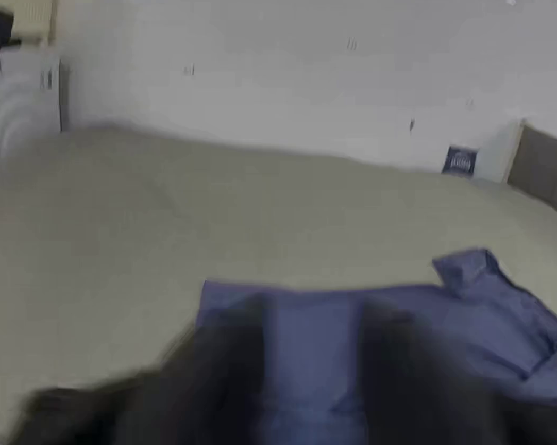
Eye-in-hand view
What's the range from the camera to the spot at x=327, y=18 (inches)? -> 38.1 in
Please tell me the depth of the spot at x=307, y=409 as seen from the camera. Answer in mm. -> 298 mm
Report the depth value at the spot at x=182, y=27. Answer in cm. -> 99.6 cm
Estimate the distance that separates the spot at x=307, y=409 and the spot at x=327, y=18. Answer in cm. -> 120.5 cm
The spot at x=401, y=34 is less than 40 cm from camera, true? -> No
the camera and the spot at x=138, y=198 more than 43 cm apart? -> Yes
